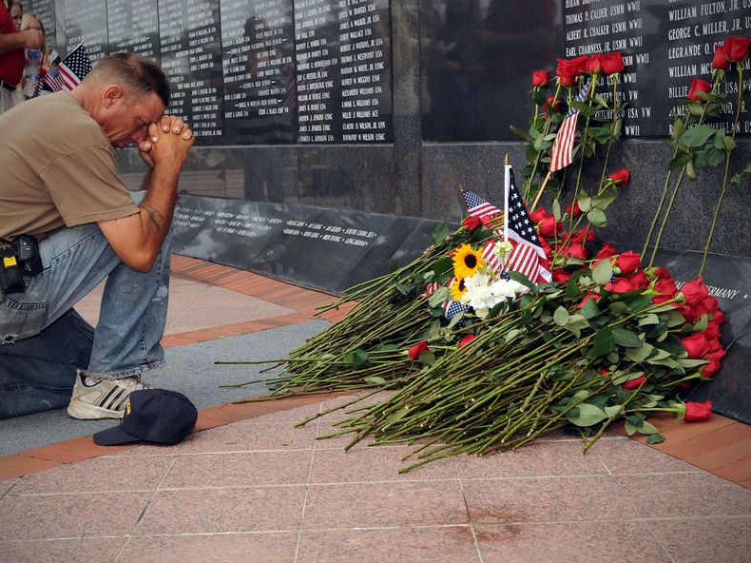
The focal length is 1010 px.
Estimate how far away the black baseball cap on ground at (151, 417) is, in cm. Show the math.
Opposite edges: (94, 433), (192, 432)
Physical size ~ 30.8 cm
Size in the image = sqrt((192 - 94)**2 + (433 - 432)**2) = 98 px
Depth = focal length * physical size / size in the image = 1010 * 30.8 / 98 = 317.4 cm
